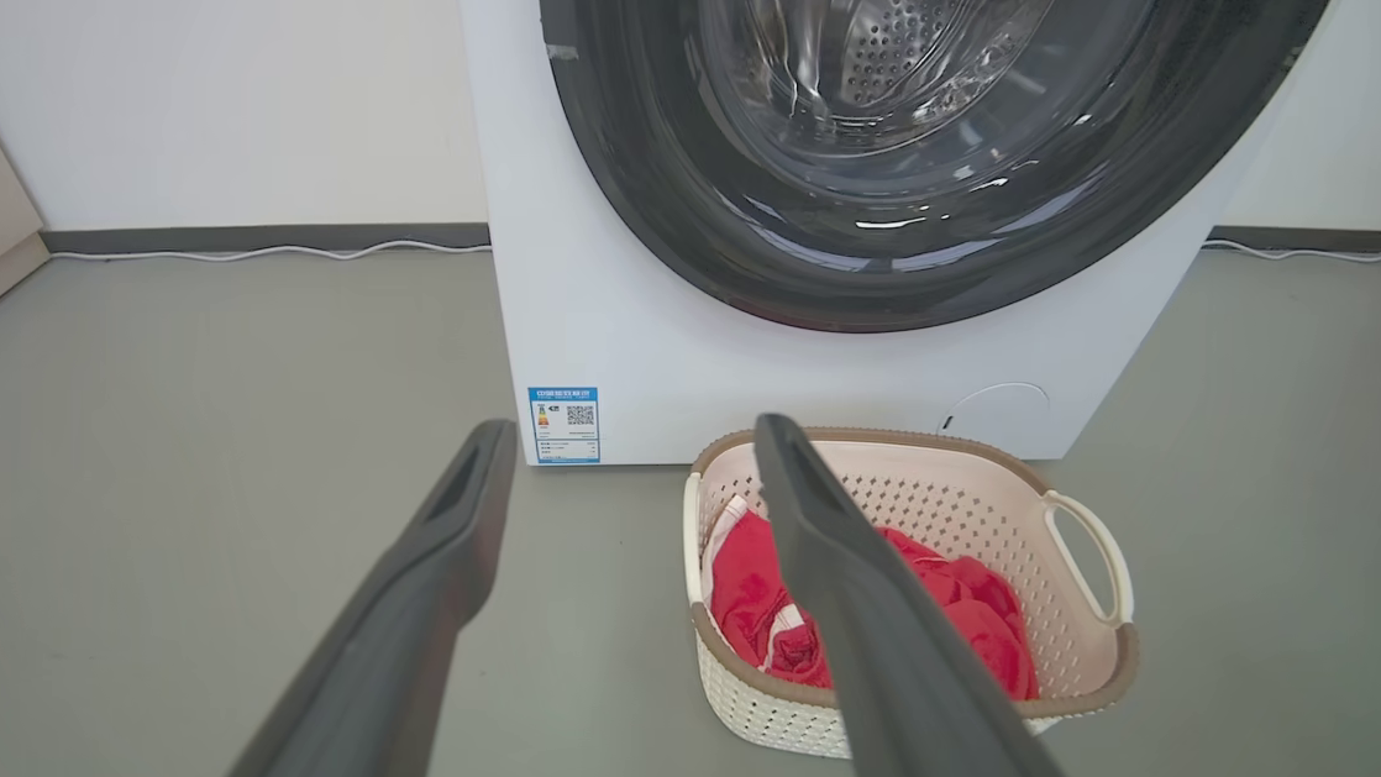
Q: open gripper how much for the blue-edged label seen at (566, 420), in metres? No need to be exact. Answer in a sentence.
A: From the image, the width of the blue-edged label seen at (566, 420) is estimated at 0.06 metres.
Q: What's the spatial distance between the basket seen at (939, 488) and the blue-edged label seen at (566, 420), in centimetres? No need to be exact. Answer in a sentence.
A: As the crow flies, the basket seen at (939, 488) to the blue-edged label seen at (566, 420) is 34 centimetres.
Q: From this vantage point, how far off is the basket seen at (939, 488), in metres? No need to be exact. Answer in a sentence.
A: The basket seen at (939, 488) is at a depth of 0.53 metres.
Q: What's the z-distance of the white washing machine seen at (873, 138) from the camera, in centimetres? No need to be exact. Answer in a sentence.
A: The depth of the white washing machine seen at (873, 138) is 45 centimetres.
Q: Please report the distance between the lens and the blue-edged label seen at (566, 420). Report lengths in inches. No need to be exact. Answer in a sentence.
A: Looking through the camera, the blue-edged label seen at (566, 420) is about 23 inches away.
